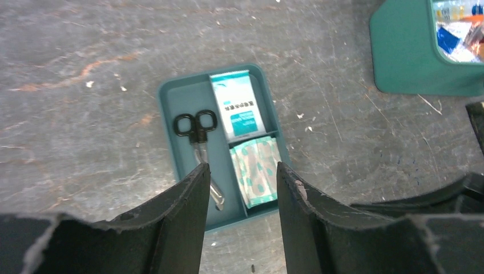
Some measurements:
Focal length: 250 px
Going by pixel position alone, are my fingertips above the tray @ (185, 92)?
no

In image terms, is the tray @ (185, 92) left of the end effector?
yes

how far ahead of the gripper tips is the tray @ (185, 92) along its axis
20.5 cm

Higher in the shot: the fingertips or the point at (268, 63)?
the point at (268, 63)

